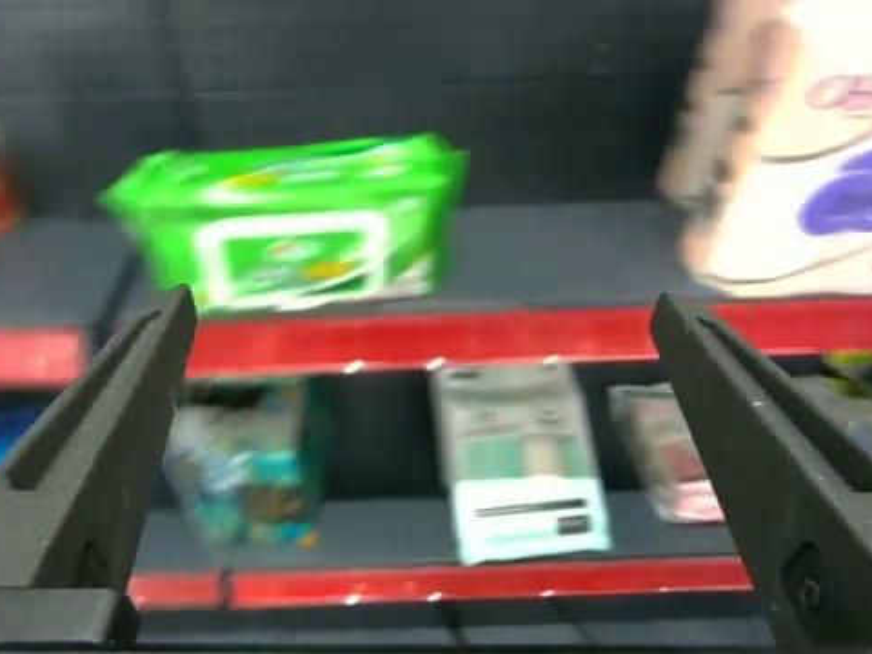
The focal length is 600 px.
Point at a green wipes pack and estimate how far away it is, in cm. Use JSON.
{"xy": [286, 217], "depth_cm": 37.2}
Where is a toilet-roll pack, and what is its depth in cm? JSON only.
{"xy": [820, 164], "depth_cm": 36.1}
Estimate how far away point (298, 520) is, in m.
0.671
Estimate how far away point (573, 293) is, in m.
0.444
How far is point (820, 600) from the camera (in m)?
0.081
